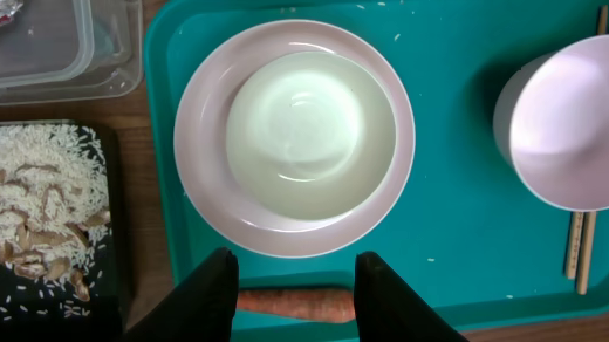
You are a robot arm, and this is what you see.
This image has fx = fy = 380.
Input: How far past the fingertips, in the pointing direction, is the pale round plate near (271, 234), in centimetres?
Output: Roughly 17 centimetres.
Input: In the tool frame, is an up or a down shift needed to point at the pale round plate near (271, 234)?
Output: You'd move down.
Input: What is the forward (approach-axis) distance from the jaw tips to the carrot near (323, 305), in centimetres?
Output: 15 centimetres ahead.
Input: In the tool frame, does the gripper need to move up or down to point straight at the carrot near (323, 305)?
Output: The gripper should go down.
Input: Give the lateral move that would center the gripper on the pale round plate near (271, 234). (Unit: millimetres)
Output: 21 millimetres left, roughly.
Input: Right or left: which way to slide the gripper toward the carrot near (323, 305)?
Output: Hmm, right.
